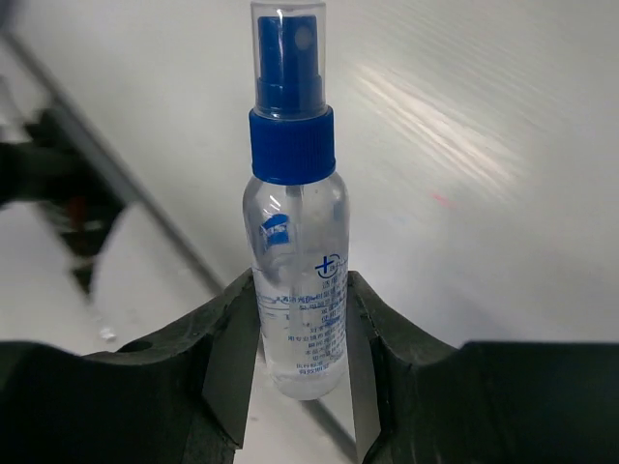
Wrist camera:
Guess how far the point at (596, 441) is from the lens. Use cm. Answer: Around 2.9 cm.
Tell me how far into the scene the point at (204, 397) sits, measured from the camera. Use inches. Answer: I'd say 2.9 in.
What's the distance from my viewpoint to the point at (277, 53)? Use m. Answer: The camera is 0.086 m from the point at (277, 53).
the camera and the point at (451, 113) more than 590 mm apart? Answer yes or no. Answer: No.
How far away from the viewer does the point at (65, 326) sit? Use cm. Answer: The point at (65, 326) sits about 46.0 cm away.
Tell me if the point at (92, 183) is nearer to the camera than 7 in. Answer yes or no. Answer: No.
